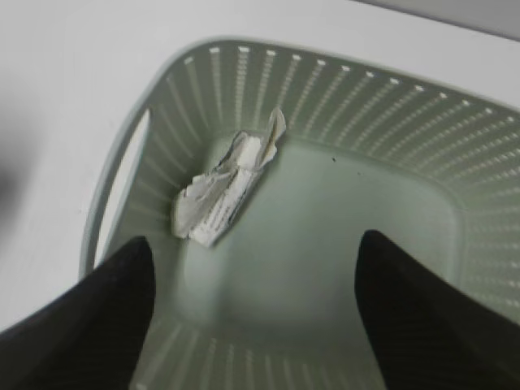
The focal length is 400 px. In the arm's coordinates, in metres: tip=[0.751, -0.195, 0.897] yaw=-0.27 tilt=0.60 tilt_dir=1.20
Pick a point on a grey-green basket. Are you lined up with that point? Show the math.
Grey-green basket: at (325, 97)
Where the gripper would land, going straight down: (240, 256)
Gap right in the image: about 0.038 m
Gap up in the image: about 0.074 m
Image right, in the arm's axes = (cos(yaw), sin(yaw)) = (cos(-0.27), sin(-0.27)) = (0.964, -0.267)
Image up, in the arm's axes = (-sin(yaw), cos(yaw)) = (0.267, 0.964)
Move = gap right * image right + gap up * image up = 0.038 * (0.964, -0.267) + 0.074 * (0.267, 0.964) = (0.056, 0.061) m
New position = tip + move = (0.751, -0.195) + (0.056, 0.061) = (0.807, -0.134) m
Distance to move = sqrt(0.056^2 + 0.061^2) = 0.083 m
Lined up (within 0.02 m)? 0.083 >= 0.02, so no
